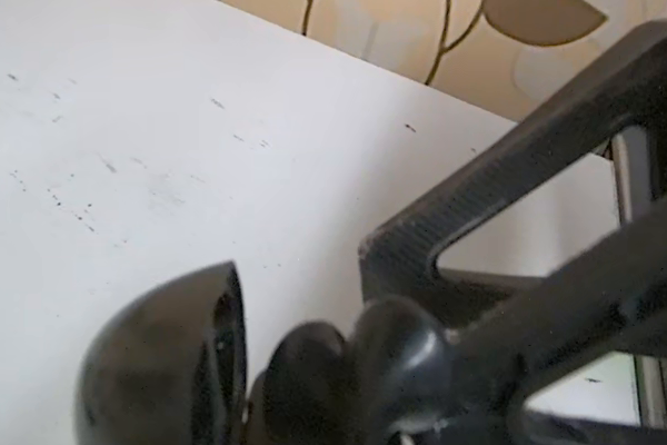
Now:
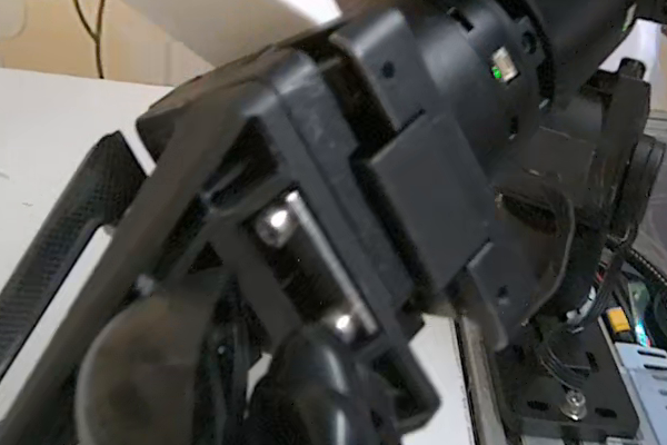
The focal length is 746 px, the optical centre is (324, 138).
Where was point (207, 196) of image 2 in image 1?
moved
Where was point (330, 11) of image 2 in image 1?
moved
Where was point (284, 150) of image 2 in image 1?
moved
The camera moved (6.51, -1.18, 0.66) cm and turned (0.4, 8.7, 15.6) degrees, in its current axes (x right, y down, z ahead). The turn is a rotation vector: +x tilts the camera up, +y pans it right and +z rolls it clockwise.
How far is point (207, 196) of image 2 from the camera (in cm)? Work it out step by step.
In image 1: it moved, so can't triangulate
Depth by eye ~ 12.0 cm
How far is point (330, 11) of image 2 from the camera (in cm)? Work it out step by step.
In image 1: it moved, so can't triangulate
Depth by eye ~ 14.8 cm
